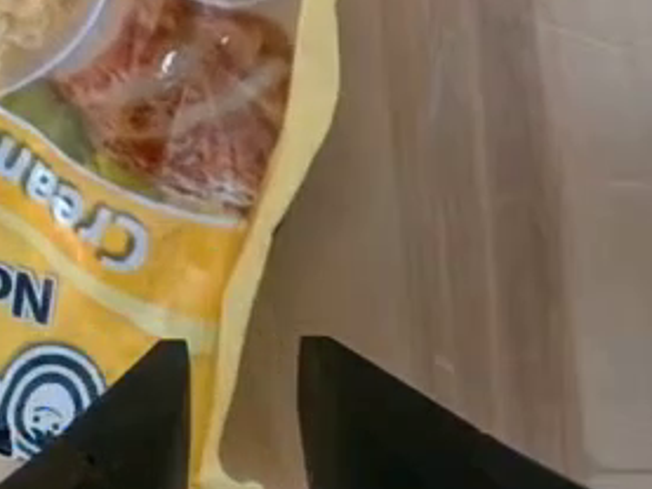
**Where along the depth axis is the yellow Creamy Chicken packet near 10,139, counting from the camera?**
~12.1 cm

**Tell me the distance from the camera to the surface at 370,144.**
~13.2 cm

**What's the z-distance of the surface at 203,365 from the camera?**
~11.7 cm

